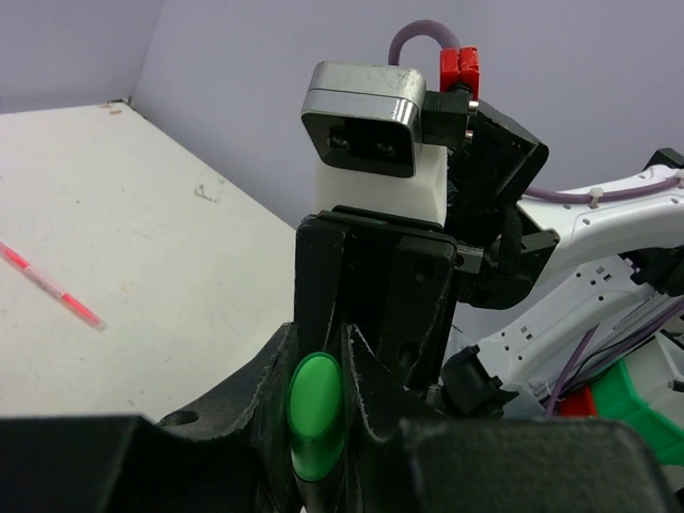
Of the spot at 98,79 and the spot at 92,275, which one is farther from the camera?
Answer:
The spot at 98,79
i need the depth for the spot at 236,98
Roughly is fine.
Answer:
79 cm
what is distance of the spot at 124,338 to the camera
Roughly is fine.
Answer:
45 cm
Compute the depth of the spot at 166,344 in camera coordinates. Roughly is fine.
Answer:
47 cm
